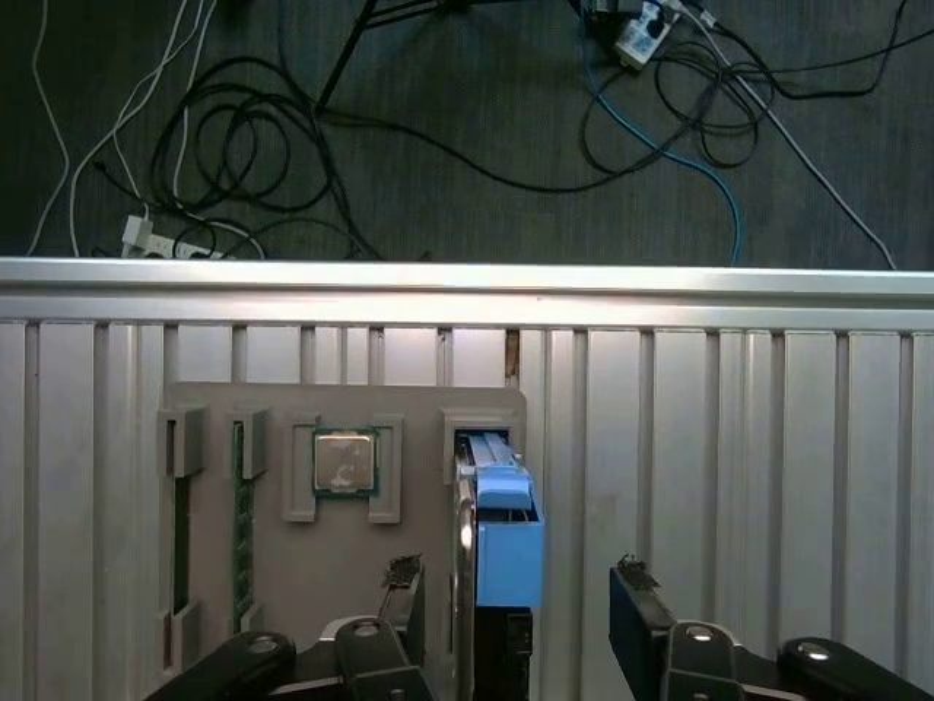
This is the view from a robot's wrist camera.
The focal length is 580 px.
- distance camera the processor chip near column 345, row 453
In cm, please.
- Approximately 31.4 cm.
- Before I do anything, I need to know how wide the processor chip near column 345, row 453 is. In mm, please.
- Approximately 33 mm.
